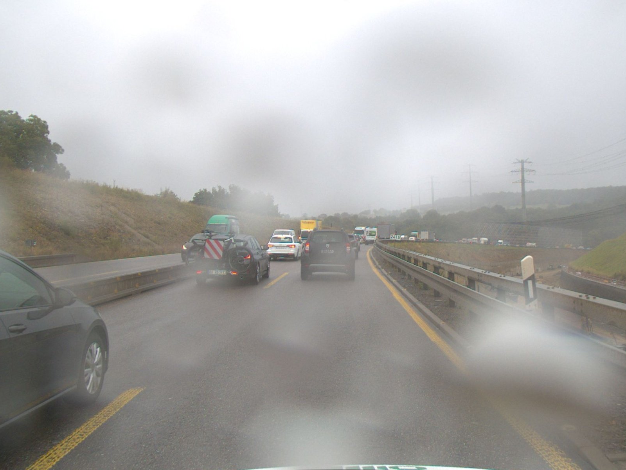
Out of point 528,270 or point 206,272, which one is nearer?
point 528,270

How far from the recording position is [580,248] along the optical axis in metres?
6.46

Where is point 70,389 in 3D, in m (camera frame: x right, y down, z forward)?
(-1.96, 1.19, 5.23)

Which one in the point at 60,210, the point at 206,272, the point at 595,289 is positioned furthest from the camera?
the point at 60,210

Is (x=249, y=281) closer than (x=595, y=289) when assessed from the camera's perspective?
No

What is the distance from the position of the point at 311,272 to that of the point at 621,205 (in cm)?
1419

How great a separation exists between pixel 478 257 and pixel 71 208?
174 feet

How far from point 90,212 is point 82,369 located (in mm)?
55648

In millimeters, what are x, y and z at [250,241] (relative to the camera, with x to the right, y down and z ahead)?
(-1703, 171, 17284)

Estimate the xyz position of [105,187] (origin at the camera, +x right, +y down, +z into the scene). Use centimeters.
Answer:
(-2355, -522, 7319)

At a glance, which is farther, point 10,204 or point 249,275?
point 10,204

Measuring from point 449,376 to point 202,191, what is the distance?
1149 centimetres

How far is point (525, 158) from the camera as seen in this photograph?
21.6 ft

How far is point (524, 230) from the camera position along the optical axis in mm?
6620

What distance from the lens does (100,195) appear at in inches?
2689

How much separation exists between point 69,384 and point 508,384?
422 centimetres

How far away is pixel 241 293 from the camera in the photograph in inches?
669

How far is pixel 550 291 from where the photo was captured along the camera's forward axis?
21.4 ft

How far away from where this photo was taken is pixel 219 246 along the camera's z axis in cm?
1706

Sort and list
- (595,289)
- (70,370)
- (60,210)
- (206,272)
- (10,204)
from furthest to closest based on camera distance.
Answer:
(60,210), (10,204), (206,272), (595,289), (70,370)

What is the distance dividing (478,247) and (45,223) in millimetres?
45279

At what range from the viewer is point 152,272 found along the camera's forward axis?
16875 mm

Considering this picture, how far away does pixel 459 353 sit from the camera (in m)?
8.08
